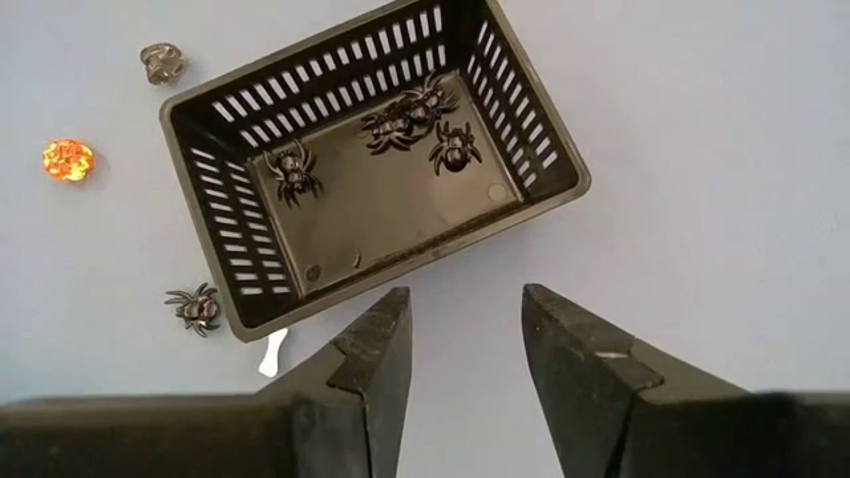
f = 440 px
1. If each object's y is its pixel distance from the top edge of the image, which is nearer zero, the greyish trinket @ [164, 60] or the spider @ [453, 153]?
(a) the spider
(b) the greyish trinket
(b) the greyish trinket
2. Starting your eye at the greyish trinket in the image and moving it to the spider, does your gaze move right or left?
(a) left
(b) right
(b) right
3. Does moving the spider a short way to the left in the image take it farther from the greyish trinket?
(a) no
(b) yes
(a) no
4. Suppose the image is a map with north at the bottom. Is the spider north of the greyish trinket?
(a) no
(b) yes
(b) yes
